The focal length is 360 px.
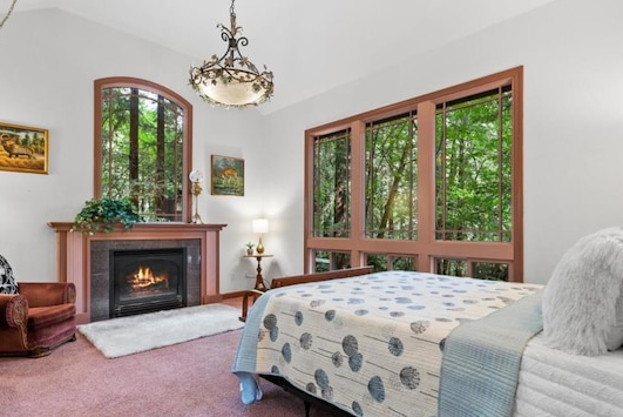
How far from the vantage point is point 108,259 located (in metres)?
4.21

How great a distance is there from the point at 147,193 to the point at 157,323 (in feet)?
5.88

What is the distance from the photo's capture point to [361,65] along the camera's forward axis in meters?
4.45

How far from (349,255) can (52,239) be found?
3562mm

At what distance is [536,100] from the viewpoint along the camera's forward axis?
10.6 ft

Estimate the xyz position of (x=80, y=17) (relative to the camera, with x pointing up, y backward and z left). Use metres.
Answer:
(2.28, -4.27, 2.77)

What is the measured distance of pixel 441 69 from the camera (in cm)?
385

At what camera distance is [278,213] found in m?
5.75

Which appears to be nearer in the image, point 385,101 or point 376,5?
point 376,5

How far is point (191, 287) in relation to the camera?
4910 mm

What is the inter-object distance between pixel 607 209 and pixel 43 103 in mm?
5584

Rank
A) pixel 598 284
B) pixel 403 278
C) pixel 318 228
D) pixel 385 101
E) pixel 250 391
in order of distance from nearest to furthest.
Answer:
pixel 598 284 < pixel 250 391 < pixel 403 278 < pixel 385 101 < pixel 318 228

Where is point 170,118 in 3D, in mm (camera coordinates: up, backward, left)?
(1282, -5077, 2013)

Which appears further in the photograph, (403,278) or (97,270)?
(97,270)

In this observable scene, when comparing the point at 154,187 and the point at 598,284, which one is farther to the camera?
the point at 154,187

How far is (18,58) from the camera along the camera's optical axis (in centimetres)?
385

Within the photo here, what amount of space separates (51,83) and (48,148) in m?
0.75

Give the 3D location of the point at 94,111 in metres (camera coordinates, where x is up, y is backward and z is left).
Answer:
(1.19, -4.35, 2.67)

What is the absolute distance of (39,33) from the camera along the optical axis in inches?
157

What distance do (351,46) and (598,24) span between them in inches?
90.0

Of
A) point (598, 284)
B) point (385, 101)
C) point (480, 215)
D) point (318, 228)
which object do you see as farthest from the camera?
point (318, 228)

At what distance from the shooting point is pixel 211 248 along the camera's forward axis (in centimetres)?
511

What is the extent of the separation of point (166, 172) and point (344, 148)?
2521 millimetres
